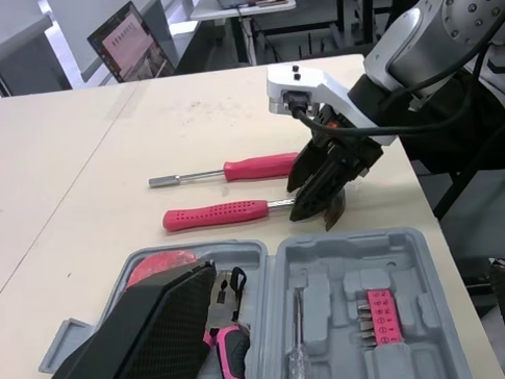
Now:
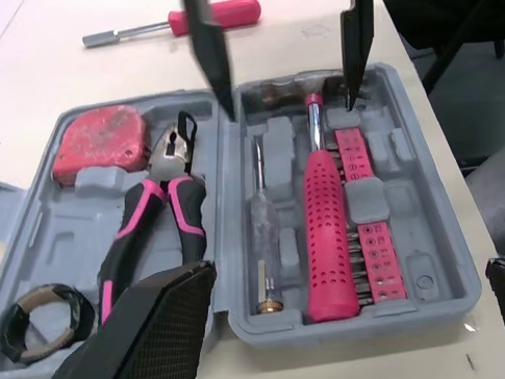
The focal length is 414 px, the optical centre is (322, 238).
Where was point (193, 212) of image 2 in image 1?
[237, 363]
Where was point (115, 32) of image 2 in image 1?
[177, 177]
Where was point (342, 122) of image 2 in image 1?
[374, 283]
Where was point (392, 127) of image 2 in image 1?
[418, 291]
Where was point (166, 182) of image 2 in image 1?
[215, 330]
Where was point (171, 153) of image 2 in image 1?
[221, 301]
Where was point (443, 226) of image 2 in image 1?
out of view
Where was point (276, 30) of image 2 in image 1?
hidden
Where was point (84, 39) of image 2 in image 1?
[150, 180]
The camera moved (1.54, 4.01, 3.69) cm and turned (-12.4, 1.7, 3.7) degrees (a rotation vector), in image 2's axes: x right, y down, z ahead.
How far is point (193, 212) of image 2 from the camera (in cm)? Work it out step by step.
In image 1: (237, 363)
Lens distortion: small
With the camera's turn undone = (237, 363) rotated by (12.4, -1.7, -3.7) degrees = (233, 276)
Shift in y = 276 − 212 = 64 px
Pixels from centre = 276 − 238 = 38 px
Depth = (focal length × move down − pixels from centre × move ahead) ÷ shift = (414 × 4.01 − 38 × 3.69) ÷ 64 = (1660.14 − 140.22) ÷ 64 = 1519.92 ÷ 64 = 23.7 cm
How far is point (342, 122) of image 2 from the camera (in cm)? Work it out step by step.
In image 1: (374, 283)
Lens distortion: small
With the camera's turn undone = (374, 283) rotated by (12.4, -1.7, -3.7) degrees = (361, 190)
Shift in y = 190 − 122 = 68 px
Pixels from centre = 190 − 238 = -48 px
Depth = (focal length × move down − pixels from centre × move ahead) ÷ shift = (414 × 4.01 − (-48) × 3.69) ÷ 68 = (1660.14 − (-177.12)) ÷ 68 = 1837.26 ÷ 68 = 27.0 cm
